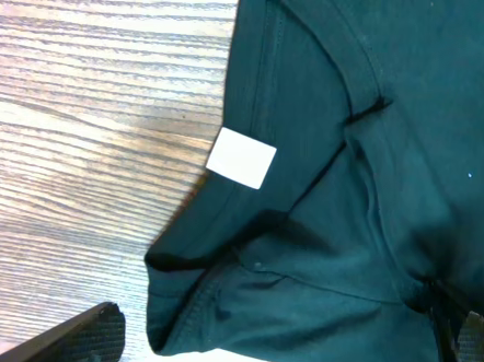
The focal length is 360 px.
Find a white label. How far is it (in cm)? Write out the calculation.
Pixel: (241, 159)
Edge pixels: (212, 147), (267, 169)
Apparent size = √((267 − 212)² + (169 − 147)²) = 59 px
True size ≈ 3.5 cm
Depth = focal length × true size ÷ apparent size = 360 × 3.5 ÷ 59 = 21.4 cm
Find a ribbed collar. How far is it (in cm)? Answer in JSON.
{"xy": [365, 82], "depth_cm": 21.3}
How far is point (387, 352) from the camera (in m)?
0.263
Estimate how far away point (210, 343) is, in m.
0.238
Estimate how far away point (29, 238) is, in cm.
22.1
